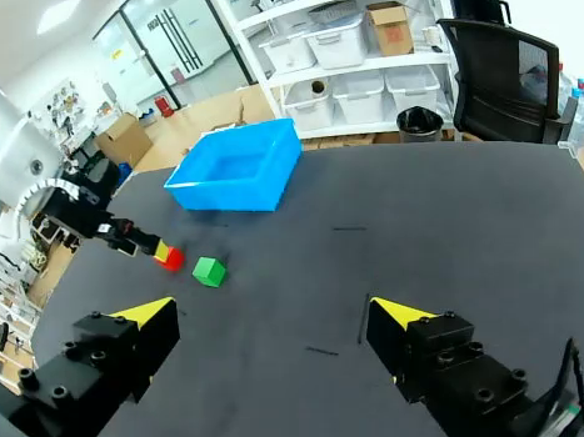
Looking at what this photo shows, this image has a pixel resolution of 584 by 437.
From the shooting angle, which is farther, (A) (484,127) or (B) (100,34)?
(B) (100,34)

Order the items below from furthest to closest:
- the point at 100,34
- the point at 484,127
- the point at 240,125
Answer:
the point at 100,34
the point at 240,125
the point at 484,127

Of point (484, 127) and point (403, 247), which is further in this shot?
point (484, 127)

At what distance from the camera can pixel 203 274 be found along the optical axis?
0.34 m

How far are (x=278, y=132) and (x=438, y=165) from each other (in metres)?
0.29

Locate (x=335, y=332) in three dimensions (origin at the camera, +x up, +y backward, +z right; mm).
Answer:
(-121, -259, 47)

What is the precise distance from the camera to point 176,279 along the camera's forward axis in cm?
39.3

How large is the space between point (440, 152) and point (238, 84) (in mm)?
3627

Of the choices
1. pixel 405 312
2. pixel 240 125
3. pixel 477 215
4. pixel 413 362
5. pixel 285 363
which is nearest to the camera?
pixel 413 362

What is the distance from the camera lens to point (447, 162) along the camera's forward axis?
0.35 m

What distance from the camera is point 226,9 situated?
108.9 centimetres

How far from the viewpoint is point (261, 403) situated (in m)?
0.23

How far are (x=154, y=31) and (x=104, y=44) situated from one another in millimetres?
1202

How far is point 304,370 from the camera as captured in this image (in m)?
0.24

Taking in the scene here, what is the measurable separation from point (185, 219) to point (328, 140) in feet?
4.51

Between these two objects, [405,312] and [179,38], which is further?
[179,38]

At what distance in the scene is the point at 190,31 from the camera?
2779 millimetres

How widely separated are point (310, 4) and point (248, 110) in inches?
65.07

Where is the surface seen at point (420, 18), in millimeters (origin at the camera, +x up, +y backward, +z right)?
(1196, -1104, 790)

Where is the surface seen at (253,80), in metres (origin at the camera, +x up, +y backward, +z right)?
(1.889, -3.245, -0.521)

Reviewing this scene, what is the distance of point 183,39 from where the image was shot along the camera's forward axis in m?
2.88

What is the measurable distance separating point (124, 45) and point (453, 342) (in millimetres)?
4923

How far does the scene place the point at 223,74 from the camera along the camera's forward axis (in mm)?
3265
